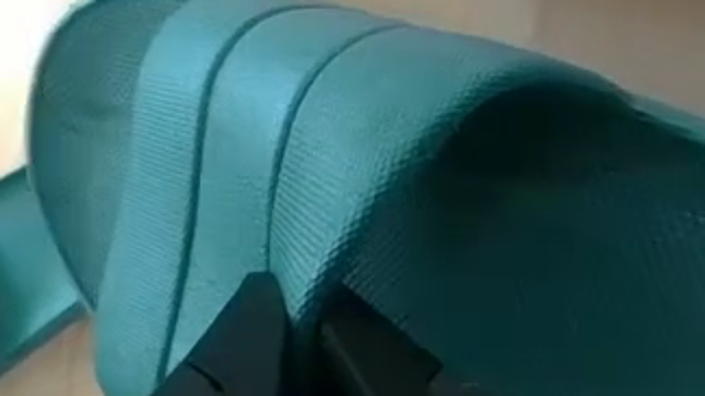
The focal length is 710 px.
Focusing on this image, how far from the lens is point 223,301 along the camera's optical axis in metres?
0.112

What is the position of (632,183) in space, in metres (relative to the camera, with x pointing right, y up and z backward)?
(0.050, 0.003, -0.137)

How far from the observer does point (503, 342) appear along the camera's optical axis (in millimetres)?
138

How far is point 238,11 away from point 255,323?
0.226ft

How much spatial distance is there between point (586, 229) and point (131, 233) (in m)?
0.084

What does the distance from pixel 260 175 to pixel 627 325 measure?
0.257 ft

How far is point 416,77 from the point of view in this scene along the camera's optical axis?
10.0cm

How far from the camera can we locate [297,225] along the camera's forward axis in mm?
98

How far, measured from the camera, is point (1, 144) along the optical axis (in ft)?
1.260

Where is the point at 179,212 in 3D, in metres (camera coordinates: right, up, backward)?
(-0.030, -0.002, -0.118)

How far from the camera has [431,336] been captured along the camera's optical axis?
0.131 metres

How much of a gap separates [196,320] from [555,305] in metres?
0.068

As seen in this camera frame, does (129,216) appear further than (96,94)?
No

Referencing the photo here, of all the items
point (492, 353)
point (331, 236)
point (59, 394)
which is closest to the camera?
point (331, 236)

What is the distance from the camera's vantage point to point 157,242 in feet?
0.398

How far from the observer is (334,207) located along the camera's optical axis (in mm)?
92

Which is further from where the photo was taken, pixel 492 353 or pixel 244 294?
pixel 492 353

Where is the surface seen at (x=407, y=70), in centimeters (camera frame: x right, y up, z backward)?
(0.7, 1.8, -10.2)

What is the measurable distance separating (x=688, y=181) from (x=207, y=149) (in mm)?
86

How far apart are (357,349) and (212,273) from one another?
0.139 feet

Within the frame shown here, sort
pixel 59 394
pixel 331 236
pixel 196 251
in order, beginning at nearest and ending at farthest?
pixel 331 236 → pixel 196 251 → pixel 59 394

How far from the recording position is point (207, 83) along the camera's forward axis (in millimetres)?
118
